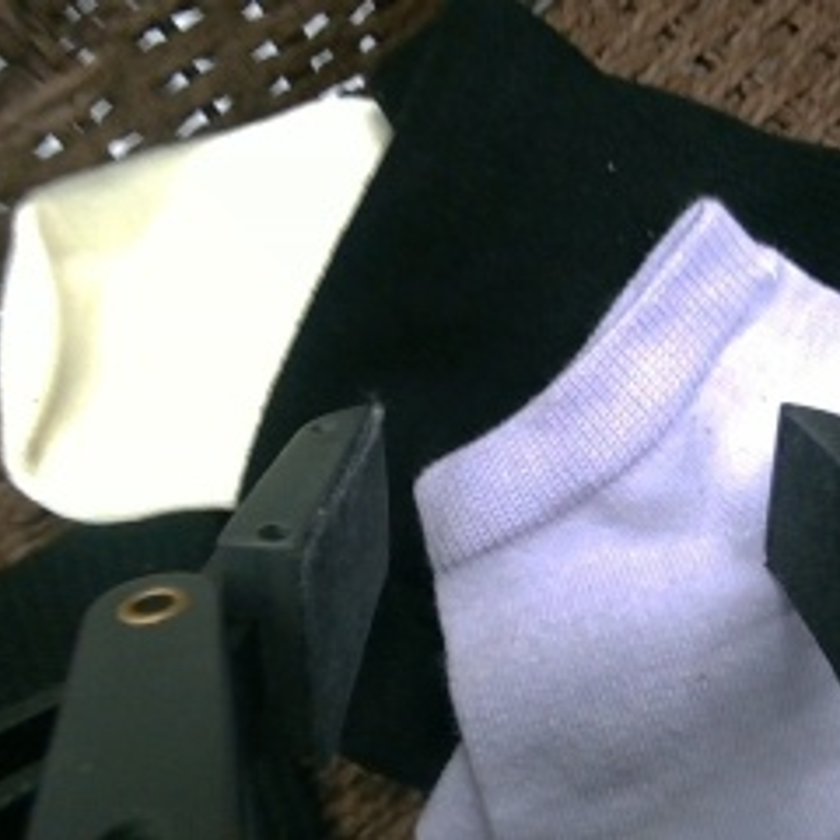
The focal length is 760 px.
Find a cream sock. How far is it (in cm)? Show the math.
Position in the image: (162, 351)
Opposite edges: (59, 511), (219, 134)
Size in pixels = sqrt((219 - 59)**2 + (511 - 134)**2) = 410 px
Actual size ~ 8.0 cm
Depth = focal length * actual size / size in pixels = 760 * 8.0 / 410 = 14.8 cm
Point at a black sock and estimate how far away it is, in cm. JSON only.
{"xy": [547, 225], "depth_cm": 12.3}
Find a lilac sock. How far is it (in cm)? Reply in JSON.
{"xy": [635, 614], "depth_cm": 11.1}
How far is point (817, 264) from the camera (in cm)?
14.0
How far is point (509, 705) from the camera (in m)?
0.11
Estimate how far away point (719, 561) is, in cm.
11.1
